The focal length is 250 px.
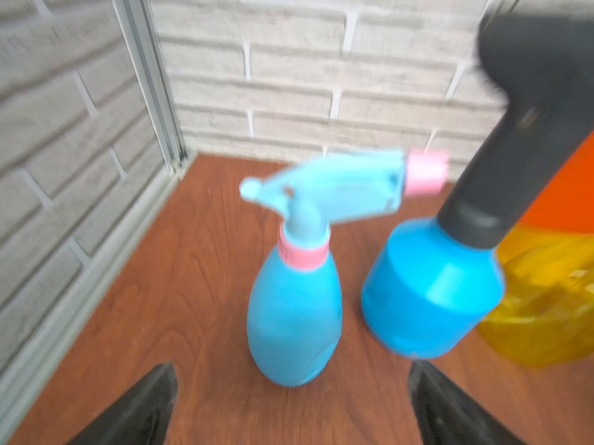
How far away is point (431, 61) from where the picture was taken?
382 millimetres

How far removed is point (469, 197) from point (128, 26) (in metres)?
0.471

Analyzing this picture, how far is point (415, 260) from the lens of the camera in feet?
0.623

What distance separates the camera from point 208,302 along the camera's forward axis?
26.8 centimetres

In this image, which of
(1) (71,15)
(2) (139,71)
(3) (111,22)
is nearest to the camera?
(1) (71,15)

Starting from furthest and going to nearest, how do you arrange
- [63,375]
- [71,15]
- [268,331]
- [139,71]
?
[139,71], [71,15], [63,375], [268,331]

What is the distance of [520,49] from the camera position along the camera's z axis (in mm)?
117

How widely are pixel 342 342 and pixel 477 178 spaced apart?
18.0cm

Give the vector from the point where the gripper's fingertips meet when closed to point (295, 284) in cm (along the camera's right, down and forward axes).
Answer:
(0.0, -1.8, 5.3)

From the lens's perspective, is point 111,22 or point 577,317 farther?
point 111,22

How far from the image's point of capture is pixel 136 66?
0.389 meters

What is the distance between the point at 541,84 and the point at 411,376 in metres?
0.135

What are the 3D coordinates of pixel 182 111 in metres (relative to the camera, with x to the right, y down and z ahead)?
(-0.215, -0.194, 0.468)

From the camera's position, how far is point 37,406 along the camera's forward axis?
19.8 cm

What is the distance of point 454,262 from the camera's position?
176 millimetres

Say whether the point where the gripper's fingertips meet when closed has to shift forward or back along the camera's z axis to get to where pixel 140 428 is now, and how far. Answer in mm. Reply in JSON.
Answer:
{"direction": "back", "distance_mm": 24}

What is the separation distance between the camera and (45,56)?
0.856ft

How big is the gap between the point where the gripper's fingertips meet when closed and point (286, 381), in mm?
132

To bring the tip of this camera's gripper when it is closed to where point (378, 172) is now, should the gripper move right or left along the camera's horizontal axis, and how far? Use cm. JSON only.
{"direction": "right", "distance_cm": 3.4}

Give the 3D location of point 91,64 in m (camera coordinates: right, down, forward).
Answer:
(-0.257, -0.185, 0.315)

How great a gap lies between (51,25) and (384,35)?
398 millimetres

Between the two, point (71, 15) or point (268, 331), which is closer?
point (268, 331)

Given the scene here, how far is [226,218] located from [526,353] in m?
0.365

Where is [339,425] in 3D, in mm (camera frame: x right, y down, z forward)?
(35, 158, 203)

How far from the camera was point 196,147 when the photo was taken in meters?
0.515

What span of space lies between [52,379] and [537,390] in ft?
1.445

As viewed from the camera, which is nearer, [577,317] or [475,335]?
[577,317]
